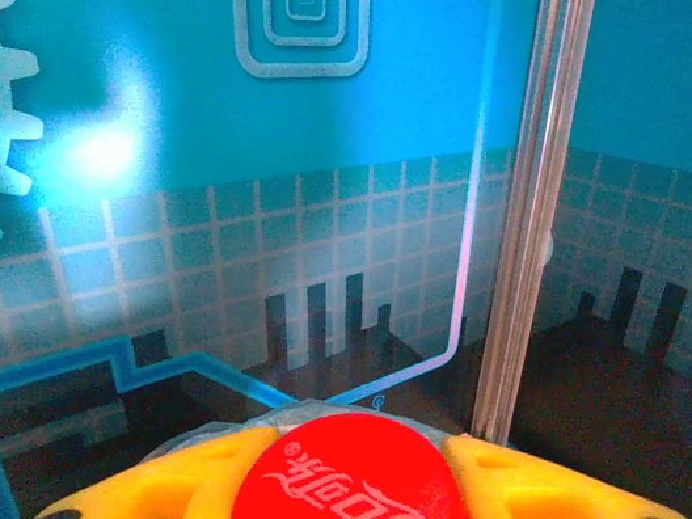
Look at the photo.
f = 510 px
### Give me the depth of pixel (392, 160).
47.5 cm.

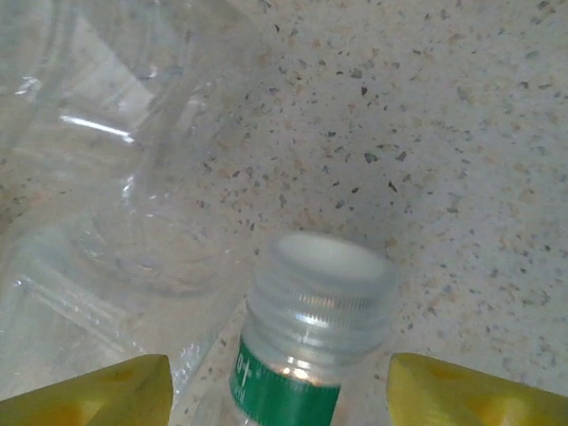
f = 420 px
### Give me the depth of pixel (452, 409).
6.5 cm.

